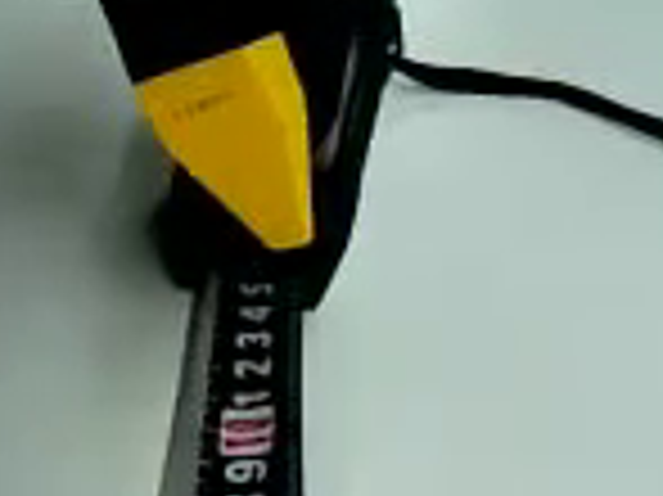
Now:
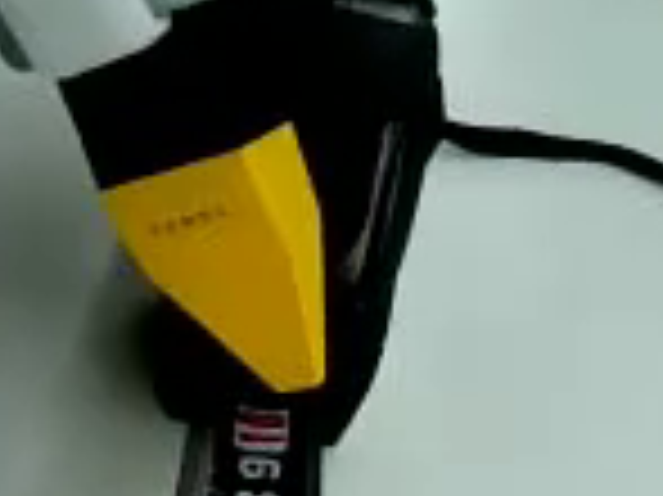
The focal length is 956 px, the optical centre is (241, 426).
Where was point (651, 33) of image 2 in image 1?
out of view
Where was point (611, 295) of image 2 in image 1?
[560, 205]
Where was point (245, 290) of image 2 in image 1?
[246, 163]
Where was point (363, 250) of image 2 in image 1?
[335, 138]
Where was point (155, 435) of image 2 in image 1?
[167, 304]
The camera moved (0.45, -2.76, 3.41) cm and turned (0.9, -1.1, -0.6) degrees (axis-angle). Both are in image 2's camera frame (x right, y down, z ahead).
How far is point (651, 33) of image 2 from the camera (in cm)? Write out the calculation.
In image 1: out of view, so can't triangulate
Depth: about 40.3 cm
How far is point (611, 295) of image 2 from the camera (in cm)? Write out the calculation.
In image 1: (560, 205)
Lens distortion: too large to triangulate
Depth: about 24.6 cm
